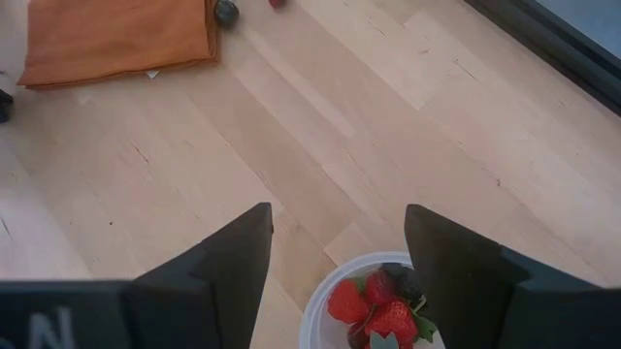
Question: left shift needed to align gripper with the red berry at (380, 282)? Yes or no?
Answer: no

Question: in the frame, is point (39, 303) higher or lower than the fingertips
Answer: lower

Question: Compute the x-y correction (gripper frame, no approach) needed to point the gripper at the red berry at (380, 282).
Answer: 36mm right, 85mm down

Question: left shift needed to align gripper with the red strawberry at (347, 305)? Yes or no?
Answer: no

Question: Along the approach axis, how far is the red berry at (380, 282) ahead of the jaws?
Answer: approx. 73mm

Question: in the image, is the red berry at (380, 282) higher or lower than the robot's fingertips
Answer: lower

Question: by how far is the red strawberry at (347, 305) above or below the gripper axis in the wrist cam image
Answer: 101mm down

